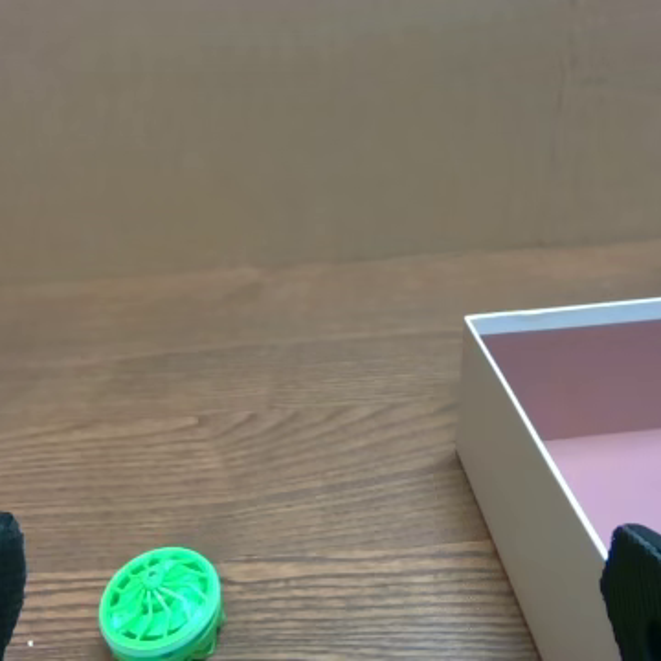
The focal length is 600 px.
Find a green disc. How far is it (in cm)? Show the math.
Pixel: (162, 593)
Edge pixels: (101, 604), (221, 604)
Size in the image = 221 - 101 = 120 px
Actual size ≈ 5.1 cm
Depth = focal length × actual size / size in the image = 600 × 5.1 / 120 = 25.5 cm
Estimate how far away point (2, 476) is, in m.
0.36
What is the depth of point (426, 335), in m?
0.47
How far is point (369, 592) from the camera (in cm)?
27.5
